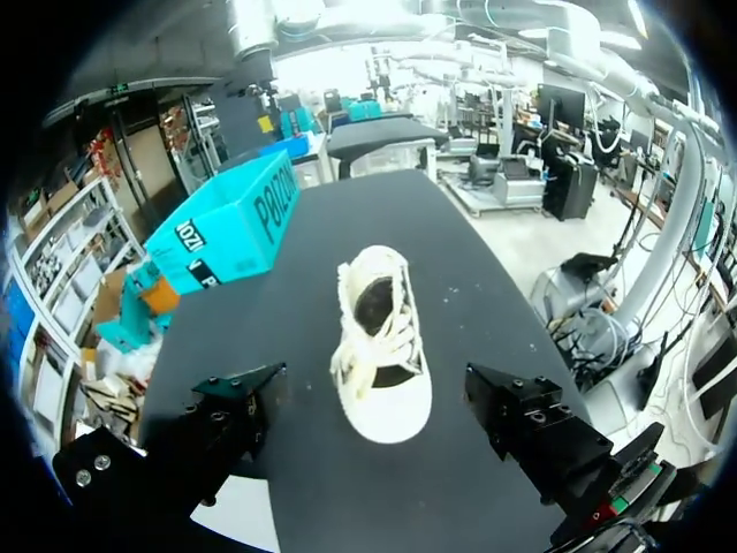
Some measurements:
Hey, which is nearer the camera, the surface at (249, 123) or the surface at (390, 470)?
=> the surface at (390, 470)
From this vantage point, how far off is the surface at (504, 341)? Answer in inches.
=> 10.8 inches
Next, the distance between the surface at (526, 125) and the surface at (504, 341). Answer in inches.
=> 95.9 inches
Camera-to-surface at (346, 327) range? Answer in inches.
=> 9.0 inches
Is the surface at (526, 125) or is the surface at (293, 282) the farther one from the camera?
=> the surface at (526, 125)
